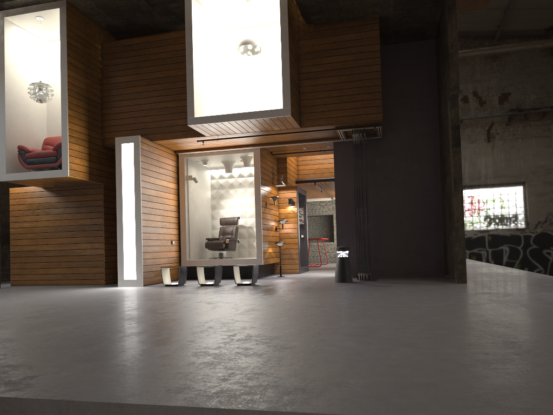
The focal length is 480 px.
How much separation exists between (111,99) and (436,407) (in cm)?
1016

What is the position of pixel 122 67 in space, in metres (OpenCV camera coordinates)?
(-3.37, -3.58, 10.46)

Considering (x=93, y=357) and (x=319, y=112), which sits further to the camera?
(x=319, y=112)

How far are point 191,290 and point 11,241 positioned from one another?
5.36 meters

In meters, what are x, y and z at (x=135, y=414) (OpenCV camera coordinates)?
(-0.66, 0.85, 2.23)

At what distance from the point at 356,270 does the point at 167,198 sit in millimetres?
4553

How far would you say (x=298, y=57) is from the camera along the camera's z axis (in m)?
9.53

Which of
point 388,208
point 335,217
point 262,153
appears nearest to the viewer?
point 388,208

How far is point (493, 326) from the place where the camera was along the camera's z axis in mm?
3983

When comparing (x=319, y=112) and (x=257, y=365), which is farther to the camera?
(x=319, y=112)

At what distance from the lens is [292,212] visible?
12.5 m

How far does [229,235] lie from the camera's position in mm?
12324

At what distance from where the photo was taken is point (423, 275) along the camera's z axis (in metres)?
10.2

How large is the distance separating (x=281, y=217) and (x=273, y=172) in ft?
3.98

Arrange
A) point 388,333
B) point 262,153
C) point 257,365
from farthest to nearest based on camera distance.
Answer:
point 262,153 > point 388,333 > point 257,365

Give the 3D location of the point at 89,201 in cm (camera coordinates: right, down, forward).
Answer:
(-412, -65, 1057)

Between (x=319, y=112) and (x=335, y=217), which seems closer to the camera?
(x=319, y=112)

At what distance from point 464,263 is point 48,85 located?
8787 mm

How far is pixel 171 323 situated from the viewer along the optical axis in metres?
4.63

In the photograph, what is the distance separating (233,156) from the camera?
451 inches

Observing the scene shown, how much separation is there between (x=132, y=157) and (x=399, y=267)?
6.09 m

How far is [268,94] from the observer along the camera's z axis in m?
10.5

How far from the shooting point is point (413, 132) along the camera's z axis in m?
10.3
